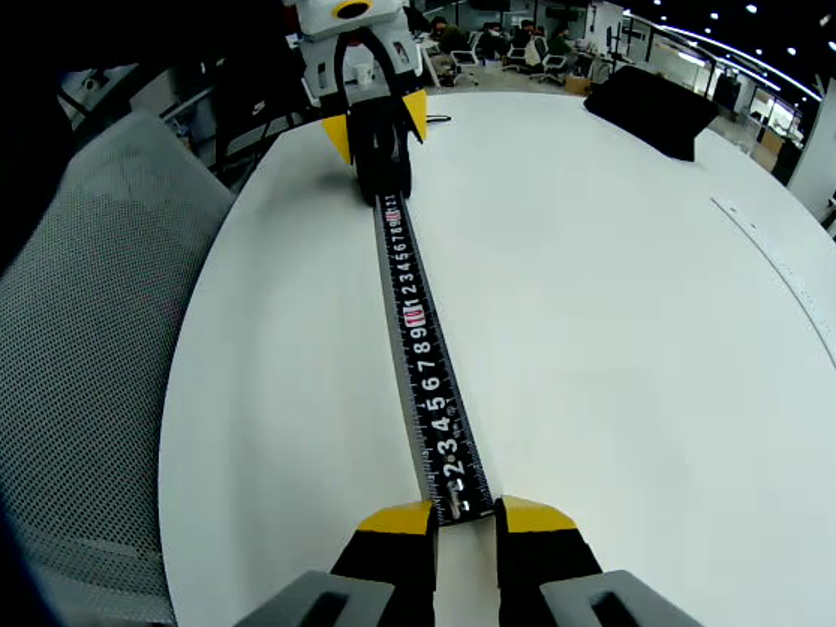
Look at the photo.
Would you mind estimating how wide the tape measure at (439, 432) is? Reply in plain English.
0.03 meters wide.
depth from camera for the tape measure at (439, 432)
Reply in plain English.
Looks like 0.13 meters.
